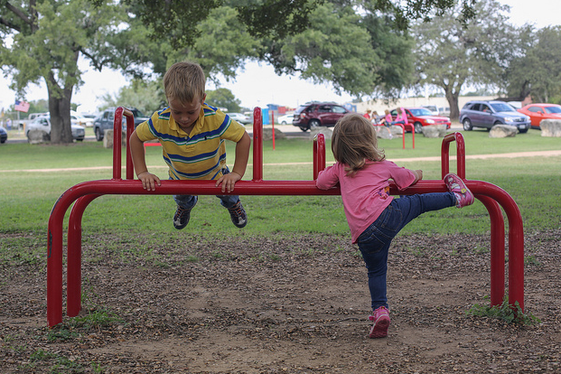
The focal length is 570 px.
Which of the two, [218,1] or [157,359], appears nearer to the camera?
[157,359]

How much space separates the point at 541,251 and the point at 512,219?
2176 millimetres

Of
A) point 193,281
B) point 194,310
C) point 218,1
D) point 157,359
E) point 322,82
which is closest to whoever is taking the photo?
point 157,359

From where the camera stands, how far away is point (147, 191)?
3.20m

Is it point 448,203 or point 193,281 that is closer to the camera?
point 448,203

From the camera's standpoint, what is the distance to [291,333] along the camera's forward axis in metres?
3.34

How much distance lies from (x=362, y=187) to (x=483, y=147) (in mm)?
17358

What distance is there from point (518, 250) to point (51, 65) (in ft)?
63.1

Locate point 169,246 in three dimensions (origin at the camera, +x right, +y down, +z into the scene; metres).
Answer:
(-1.10, 0.59, 5.68)

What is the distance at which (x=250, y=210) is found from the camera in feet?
25.4

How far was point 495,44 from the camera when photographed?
44.2 m

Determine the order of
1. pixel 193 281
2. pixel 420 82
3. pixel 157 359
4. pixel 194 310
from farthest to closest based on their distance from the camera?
pixel 420 82 > pixel 193 281 > pixel 194 310 > pixel 157 359

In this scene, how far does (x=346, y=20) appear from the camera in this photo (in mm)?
24924

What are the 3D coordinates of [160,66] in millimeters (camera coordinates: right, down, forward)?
(-5207, -5226, 24859)

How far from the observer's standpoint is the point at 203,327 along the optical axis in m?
3.46

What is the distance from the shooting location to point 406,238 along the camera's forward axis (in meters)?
5.91

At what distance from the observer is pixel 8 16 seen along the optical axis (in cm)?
2229

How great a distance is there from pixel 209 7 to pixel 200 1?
19 centimetres

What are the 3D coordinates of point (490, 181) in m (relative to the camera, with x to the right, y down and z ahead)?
(3.62, -0.10, 9.90)

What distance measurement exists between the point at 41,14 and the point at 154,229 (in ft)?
54.6

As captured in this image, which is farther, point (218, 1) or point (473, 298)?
point (218, 1)

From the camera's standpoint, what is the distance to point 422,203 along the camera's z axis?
3.16 metres

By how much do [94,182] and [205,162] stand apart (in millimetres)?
654
